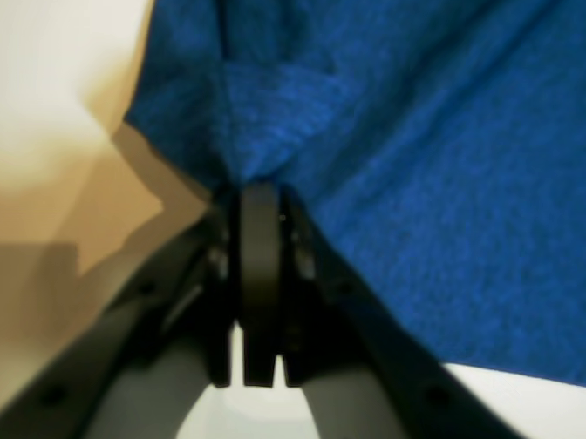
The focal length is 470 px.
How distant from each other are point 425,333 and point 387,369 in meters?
0.09

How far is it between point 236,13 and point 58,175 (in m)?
0.07

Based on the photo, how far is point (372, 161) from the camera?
139 mm

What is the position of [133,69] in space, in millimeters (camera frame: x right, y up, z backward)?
(-48, 45, -141)

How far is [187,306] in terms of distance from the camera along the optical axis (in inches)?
3.22

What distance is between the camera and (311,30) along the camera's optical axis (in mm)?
134

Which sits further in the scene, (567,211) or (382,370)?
(567,211)

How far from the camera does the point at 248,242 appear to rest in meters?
0.10

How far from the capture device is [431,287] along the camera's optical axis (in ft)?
0.49

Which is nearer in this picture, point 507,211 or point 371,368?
point 371,368

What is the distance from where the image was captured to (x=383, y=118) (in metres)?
0.14

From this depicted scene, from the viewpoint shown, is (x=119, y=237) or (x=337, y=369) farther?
(x=119, y=237)

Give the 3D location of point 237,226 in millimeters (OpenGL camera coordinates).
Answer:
(-13, -2, -106)

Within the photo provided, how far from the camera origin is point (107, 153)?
14.2cm

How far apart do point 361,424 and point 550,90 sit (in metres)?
0.13

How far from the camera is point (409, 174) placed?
145 mm

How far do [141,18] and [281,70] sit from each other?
1.87 inches

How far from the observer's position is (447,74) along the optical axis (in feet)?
0.46

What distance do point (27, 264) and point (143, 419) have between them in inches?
3.69

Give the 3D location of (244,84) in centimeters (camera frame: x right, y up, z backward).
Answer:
(-1.3, 3.5, -12.4)

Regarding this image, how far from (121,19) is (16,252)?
0.08m
